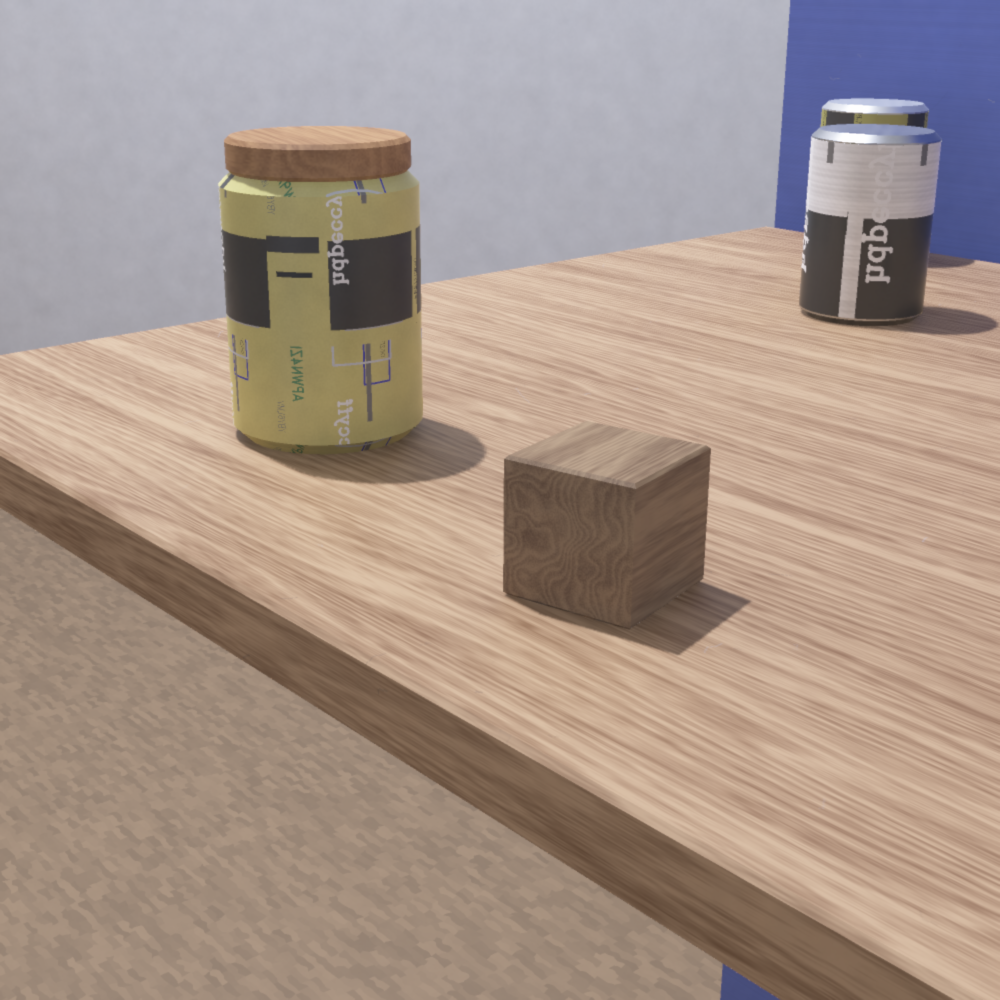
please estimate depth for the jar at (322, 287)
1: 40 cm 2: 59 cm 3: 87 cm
2
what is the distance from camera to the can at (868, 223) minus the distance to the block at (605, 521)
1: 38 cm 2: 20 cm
1
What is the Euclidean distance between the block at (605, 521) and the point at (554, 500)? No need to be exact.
2 cm.
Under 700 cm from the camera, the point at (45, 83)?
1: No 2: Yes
2
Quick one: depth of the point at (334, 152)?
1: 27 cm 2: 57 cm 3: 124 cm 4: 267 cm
2
